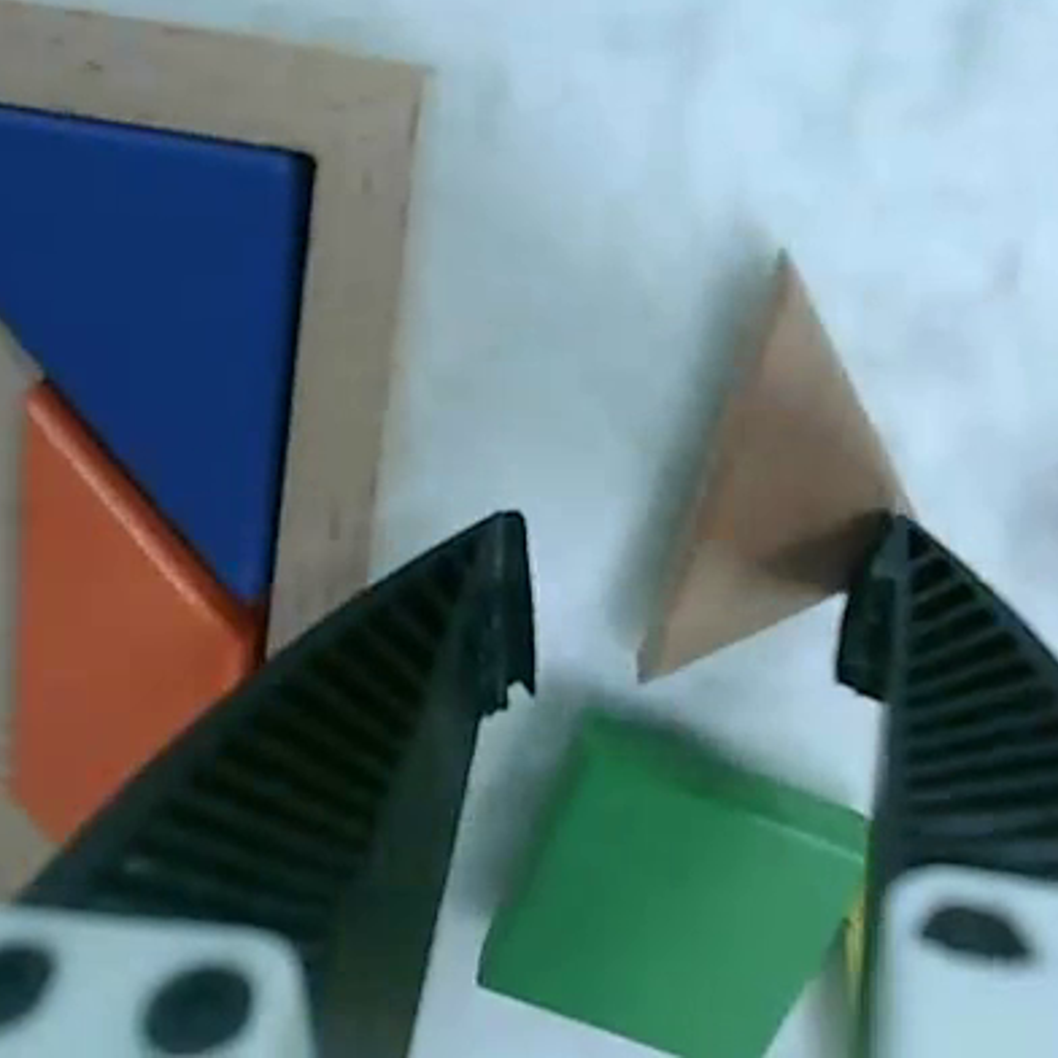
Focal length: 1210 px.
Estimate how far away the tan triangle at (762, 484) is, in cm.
12.1
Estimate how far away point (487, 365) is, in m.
0.126
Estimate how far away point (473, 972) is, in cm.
14.6
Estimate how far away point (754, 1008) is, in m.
0.133
